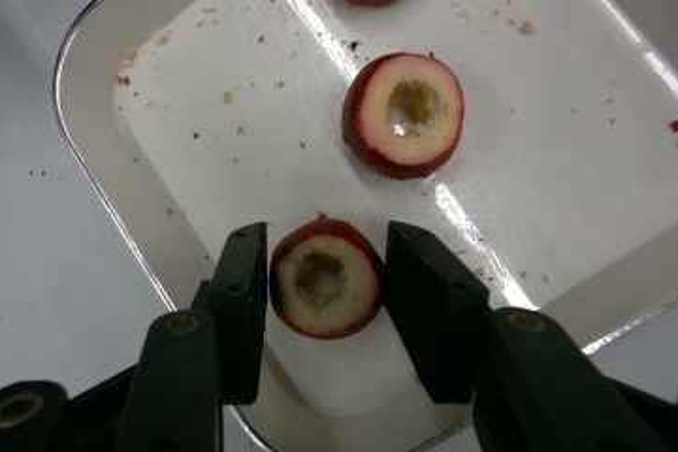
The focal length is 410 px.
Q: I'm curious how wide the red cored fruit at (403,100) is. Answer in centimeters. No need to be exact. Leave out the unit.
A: 3
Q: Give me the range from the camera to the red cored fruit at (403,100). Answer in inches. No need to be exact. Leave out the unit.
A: 4
